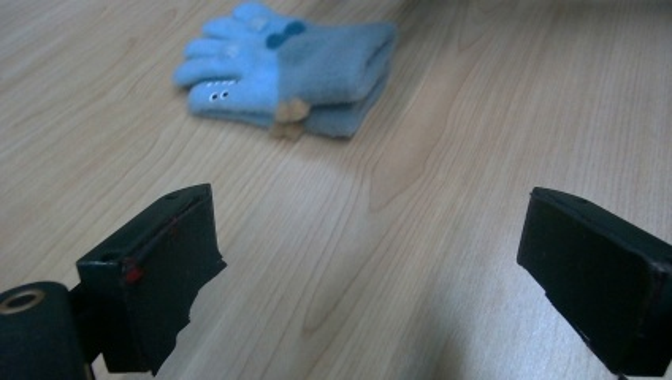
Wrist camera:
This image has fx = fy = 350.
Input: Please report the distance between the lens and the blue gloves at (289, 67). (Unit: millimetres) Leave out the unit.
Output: 179
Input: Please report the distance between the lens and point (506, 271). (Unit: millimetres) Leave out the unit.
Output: 137
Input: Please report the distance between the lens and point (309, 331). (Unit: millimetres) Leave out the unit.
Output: 130
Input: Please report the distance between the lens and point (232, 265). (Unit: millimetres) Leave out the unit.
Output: 148
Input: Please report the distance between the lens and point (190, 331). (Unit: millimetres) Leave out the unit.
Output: 134
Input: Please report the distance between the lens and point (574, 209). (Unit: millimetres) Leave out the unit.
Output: 77
